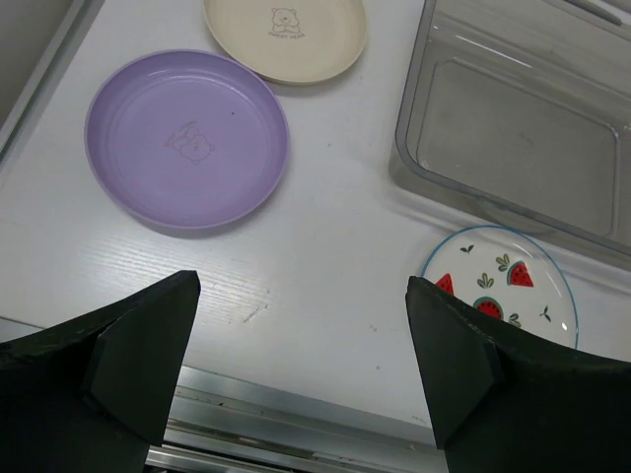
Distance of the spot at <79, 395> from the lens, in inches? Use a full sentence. Seen from the camera, the spot at <79, 395> lies at a depth of 3.0 inches.
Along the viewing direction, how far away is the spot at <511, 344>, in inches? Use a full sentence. The range from the camera to the spot at <511, 344> is 3.2 inches.
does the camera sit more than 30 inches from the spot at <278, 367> No
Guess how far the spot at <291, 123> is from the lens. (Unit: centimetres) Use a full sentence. The range from the camera to the spot at <291, 123> is 44.3 centimetres.
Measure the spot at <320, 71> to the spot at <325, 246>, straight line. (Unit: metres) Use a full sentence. The real-world distance between the spot at <320, 71> and the spot at <325, 246> is approximately 0.218 metres.
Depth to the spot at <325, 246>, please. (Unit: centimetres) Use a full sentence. The spot at <325, 246> has a depth from the camera of 41.8 centimetres.
